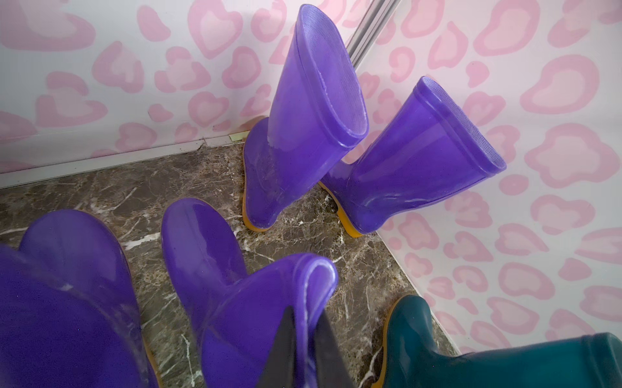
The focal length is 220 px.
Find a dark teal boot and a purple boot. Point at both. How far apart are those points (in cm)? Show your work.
Dark teal boot: at (482, 367), depth ≈ 24.7 cm
Purple boot: at (431, 155), depth ≈ 30.9 cm
Gap across the image ≈ 23.7 cm
Depth gap = 30.9 - 24.7 = 6.2 cm
Distance = √(gap across the image² + depth gap²) = √(23.7² + 6.2²) = 24.5 cm
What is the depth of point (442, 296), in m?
0.515
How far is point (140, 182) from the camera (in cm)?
33.6
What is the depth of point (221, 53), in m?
0.327
